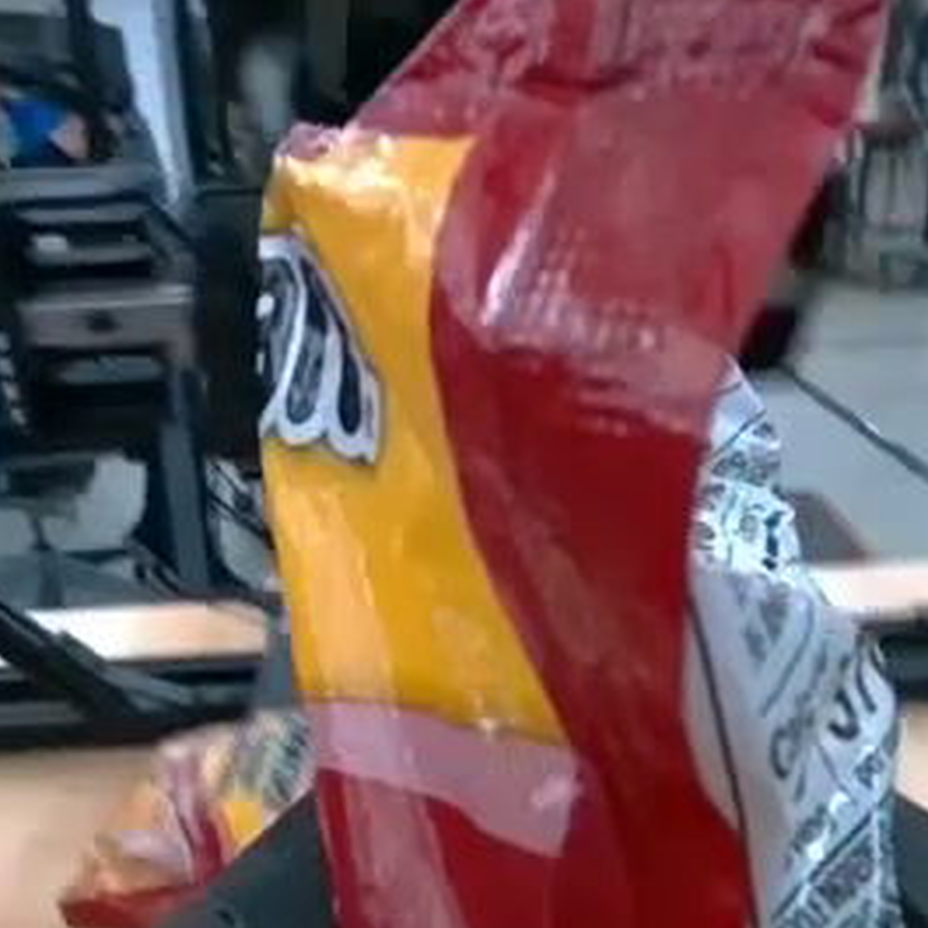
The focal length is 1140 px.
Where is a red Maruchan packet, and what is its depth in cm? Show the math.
Location: (607, 712)
Endpoints: (294, 636), (833, 612)
Size in the image = √((833 − 294)² + (636 − 612)²) = 540 px
Actual size ≈ 3.4 cm
Distance = focal length × actual size ÷ size in the image = 1140 × 3.4 ÷ 540 = 7.2 cm
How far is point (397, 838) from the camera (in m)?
0.07
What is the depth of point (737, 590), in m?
0.07
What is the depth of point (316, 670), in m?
0.07
